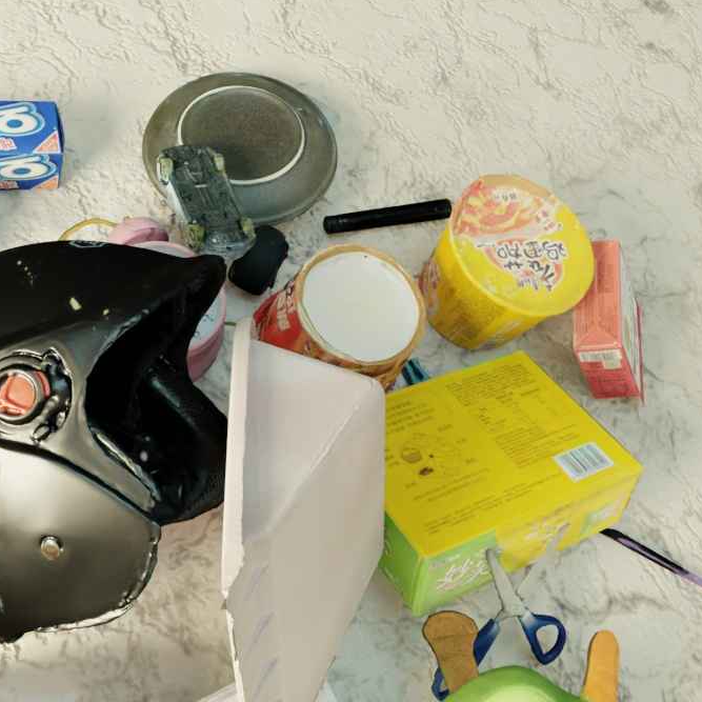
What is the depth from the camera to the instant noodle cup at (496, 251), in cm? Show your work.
Opposite edges: (419, 275), (594, 275)
Actual size across the line of sight ≈ 15.7 cm
Size in pixels = 594 − 419 = 175 px
Focal length ≈ 970 px
Distance from the camera = focal length × actual size / size in pixels = 970 × 15.7 / 175 = 87.0 cm
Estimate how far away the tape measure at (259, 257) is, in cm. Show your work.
Opposite edges: (275, 228), (243, 291)
Actual size across the line of sight ≈ 6.1 cm
Size in pixels = √((275 − 243)² + (291 − 228)²) = 71 px
Distance from the camera = focal length × actual size / size in pixels = 970 × 6.1 / 71 = 83.3 cm
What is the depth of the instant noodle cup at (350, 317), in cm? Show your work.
Opposite edges: (264, 300), (410, 357)
Actual size across the line of sight ≈ 12.9 cm
Size in pixels = √((410 − 264)² + (357 − 300)²) = 157 px
Distance from the camera = focal length × actual size / size in pixels = 970 × 12.9 / 157 = 79.7 cm
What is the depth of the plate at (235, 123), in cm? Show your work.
Opposite edges: (141, 149), (337, 149)
Actual size across the line of sight ≈ 17.7 cm
Size in pixels = 337 − 141 = 196 px
Distance from the camera = focal length × actual size / size in pixels = 970 × 17.7 / 196 = 87.6 cm
